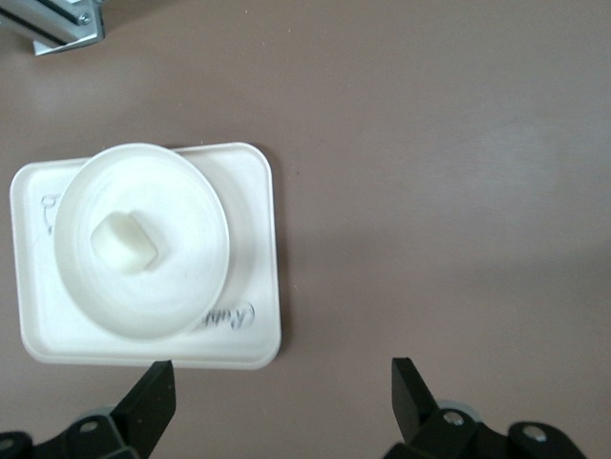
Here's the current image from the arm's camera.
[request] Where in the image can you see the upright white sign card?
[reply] I don't see the upright white sign card anywhere in the frame.
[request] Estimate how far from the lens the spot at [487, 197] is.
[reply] 32.2 cm
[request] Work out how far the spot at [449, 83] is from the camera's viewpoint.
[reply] 32.4 cm
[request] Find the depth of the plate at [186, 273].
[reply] 37.3 cm
